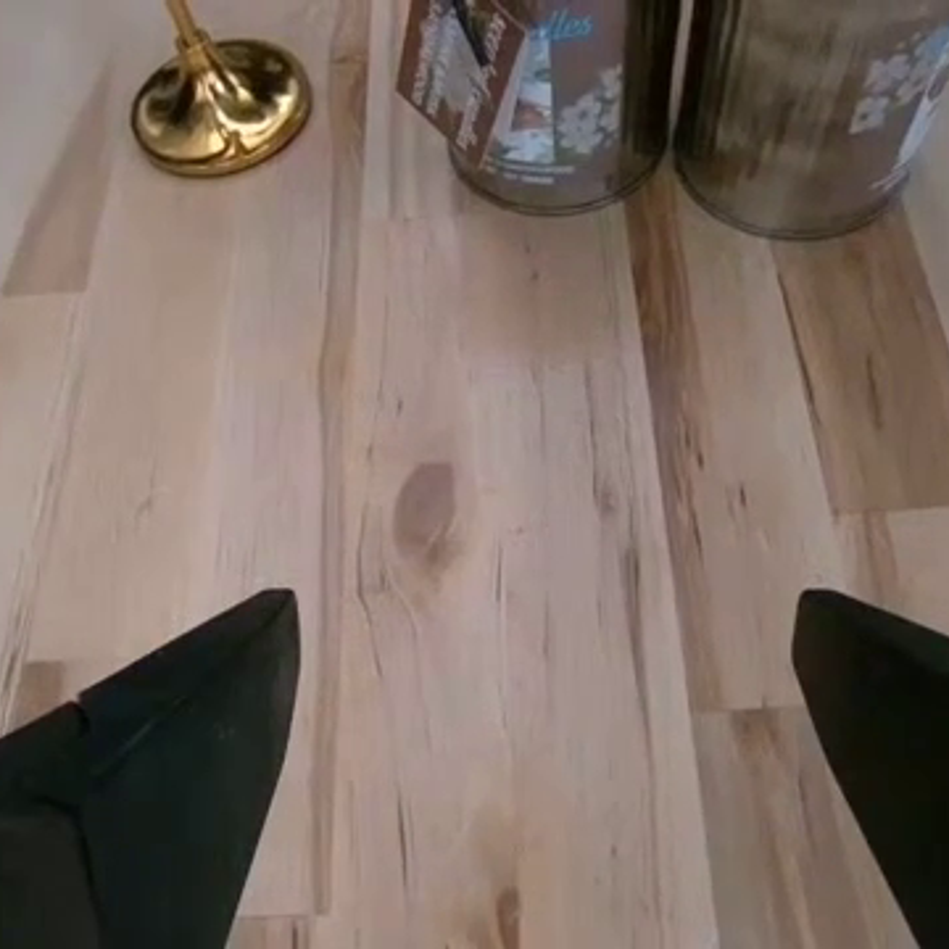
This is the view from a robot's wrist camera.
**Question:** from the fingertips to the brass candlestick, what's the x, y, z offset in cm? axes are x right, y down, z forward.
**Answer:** [-10.5, -15.4, 19.5]

